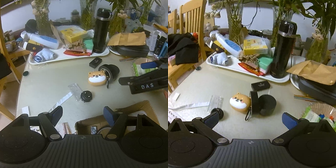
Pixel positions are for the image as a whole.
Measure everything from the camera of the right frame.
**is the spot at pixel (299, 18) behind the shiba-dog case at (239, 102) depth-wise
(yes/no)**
yes

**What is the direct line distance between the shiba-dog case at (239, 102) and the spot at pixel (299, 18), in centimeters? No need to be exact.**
approximately 92 cm

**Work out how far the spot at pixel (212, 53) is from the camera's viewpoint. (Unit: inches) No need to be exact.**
approximately 38 in

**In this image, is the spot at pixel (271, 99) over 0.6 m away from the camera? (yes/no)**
no

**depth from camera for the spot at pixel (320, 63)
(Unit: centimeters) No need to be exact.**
approximately 29 cm

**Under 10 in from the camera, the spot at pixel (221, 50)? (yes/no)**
no

